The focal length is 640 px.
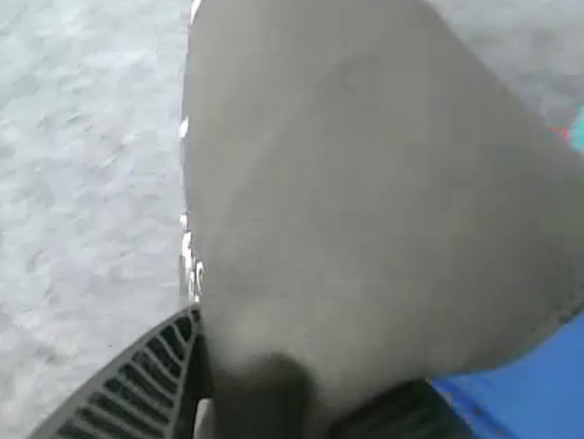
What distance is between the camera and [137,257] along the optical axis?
315 mm

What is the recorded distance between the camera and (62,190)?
1.070ft

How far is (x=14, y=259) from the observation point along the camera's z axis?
0.321m

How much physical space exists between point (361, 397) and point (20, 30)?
0.320m

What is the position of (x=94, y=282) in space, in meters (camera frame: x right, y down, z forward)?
(-0.097, 0.031, 0.315)

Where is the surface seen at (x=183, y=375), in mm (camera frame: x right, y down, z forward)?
(-18, 26, 108)

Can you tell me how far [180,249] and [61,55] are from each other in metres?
0.127

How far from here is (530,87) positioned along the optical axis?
1.028 ft

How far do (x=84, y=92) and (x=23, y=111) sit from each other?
0.034m

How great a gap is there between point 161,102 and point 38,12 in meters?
0.091

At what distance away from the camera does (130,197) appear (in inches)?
12.67

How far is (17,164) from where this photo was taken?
1.089ft

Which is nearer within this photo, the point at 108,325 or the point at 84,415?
the point at 84,415

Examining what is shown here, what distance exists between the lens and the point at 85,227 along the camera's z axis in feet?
1.054

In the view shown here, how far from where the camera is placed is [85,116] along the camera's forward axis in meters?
0.334

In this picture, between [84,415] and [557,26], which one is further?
[557,26]

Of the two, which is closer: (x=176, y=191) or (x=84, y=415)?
(x=84, y=415)

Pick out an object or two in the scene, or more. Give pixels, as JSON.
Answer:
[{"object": "dark olive shirt", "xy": [379, 196]}]
